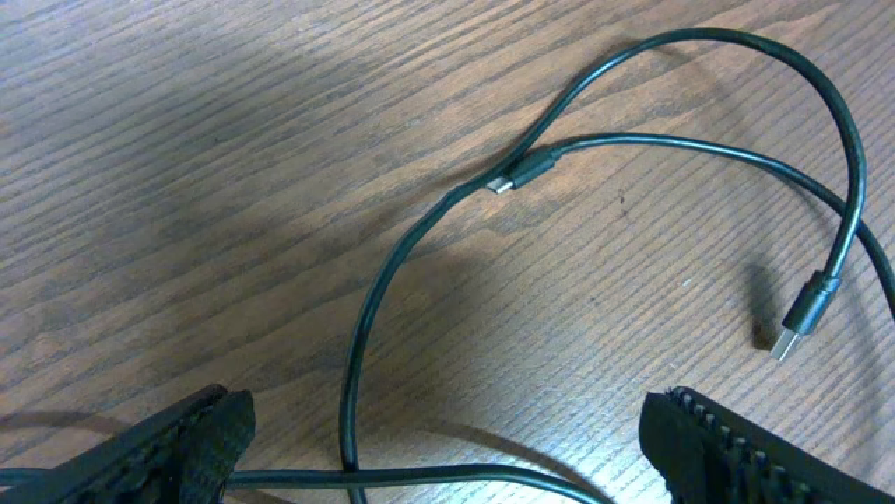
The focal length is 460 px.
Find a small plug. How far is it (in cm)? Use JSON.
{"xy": [818, 291], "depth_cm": 16.2}
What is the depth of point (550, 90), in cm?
19.8
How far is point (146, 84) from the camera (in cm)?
18.3
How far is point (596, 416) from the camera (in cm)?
16.3
